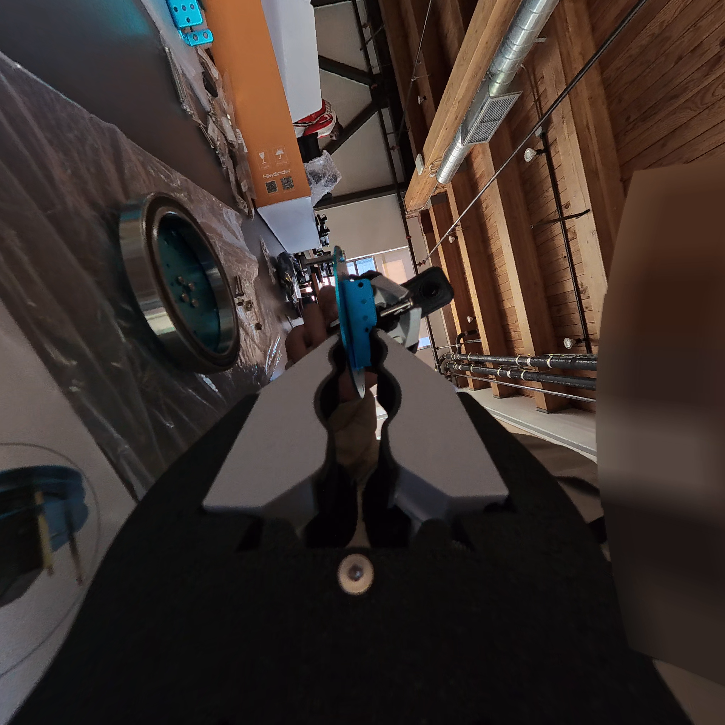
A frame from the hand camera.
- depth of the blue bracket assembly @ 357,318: 0.14 metres.
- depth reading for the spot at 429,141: 4.41 metres.
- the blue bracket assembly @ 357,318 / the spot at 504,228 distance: 4.41 metres.
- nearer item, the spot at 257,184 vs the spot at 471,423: The spot at 471,423.
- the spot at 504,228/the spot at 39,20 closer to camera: The spot at 39,20.
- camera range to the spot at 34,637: 0.07 metres.
